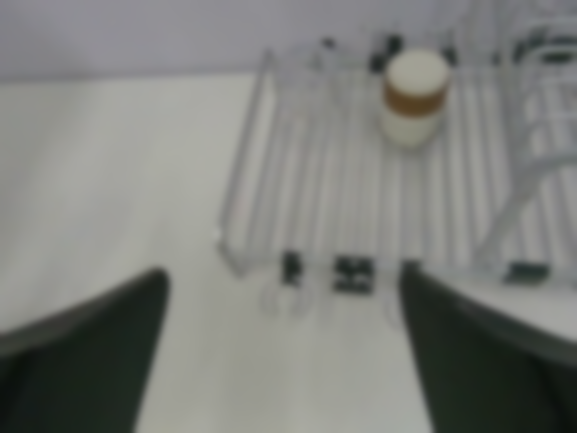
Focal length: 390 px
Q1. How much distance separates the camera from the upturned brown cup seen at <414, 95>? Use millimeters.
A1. 402mm.

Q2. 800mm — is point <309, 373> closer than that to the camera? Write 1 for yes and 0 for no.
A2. 1

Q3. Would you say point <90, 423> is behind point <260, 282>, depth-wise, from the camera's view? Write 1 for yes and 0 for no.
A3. 0

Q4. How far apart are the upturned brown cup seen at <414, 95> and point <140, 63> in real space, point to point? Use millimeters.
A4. 481mm.

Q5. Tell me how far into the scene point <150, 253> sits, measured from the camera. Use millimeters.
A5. 500mm.

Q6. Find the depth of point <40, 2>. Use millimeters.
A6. 589mm.

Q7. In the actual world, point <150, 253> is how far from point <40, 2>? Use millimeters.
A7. 428mm.

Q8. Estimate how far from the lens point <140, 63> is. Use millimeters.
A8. 662mm.

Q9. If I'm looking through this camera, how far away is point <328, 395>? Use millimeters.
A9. 384mm.

